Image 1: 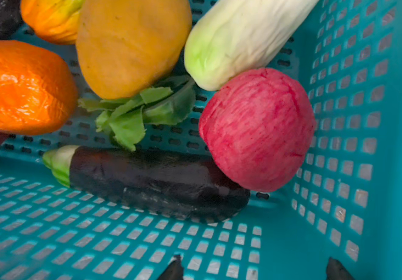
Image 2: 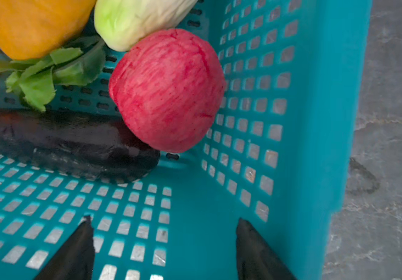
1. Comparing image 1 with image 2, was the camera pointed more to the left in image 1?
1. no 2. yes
2
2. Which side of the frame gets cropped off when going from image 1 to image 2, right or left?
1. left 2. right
1
